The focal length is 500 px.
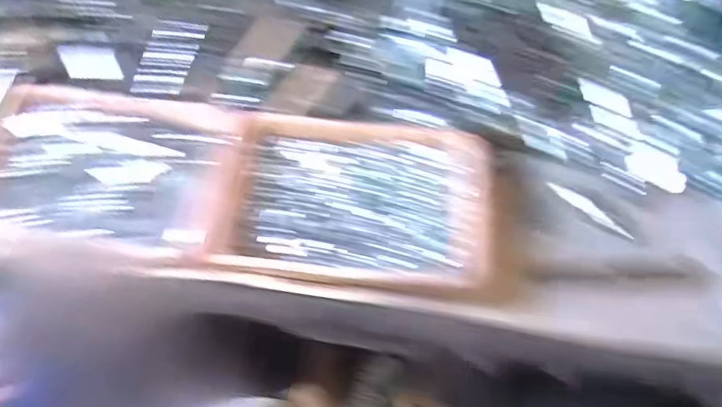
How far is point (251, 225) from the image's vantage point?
0.387m

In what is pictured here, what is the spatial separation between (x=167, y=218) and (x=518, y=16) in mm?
356

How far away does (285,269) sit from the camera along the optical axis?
38.2 centimetres

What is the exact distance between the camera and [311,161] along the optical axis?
42.1 centimetres

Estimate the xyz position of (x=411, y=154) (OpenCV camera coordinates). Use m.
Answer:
(0.044, -0.042, 0.429)

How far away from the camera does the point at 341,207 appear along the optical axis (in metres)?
0.406

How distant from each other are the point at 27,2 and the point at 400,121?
13.93 inches

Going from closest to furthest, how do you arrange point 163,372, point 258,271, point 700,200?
1. point 258,271
2. point 700,200
3. point 163,372

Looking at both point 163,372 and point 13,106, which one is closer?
point 13,106

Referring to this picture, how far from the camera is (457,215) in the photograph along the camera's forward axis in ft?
1.302

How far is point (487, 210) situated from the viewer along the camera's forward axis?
1.307ft

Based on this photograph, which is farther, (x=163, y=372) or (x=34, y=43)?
(x=163, y=372)

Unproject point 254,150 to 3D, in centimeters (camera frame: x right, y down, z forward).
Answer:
(-8.8, -4.4, 41.5)

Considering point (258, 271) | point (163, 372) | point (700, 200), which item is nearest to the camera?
point (258, 271)

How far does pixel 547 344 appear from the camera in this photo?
1.228ft

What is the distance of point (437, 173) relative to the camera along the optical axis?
418 mm

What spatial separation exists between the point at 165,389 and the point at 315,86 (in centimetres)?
40.7

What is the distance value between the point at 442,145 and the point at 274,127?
14.4 cm

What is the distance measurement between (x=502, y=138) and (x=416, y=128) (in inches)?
2.96

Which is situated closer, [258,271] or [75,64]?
[258,271]

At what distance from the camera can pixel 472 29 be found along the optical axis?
0.456 meters

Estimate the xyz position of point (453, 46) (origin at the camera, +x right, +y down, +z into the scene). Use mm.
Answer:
(84, -143, 456)

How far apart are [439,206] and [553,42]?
181 mm
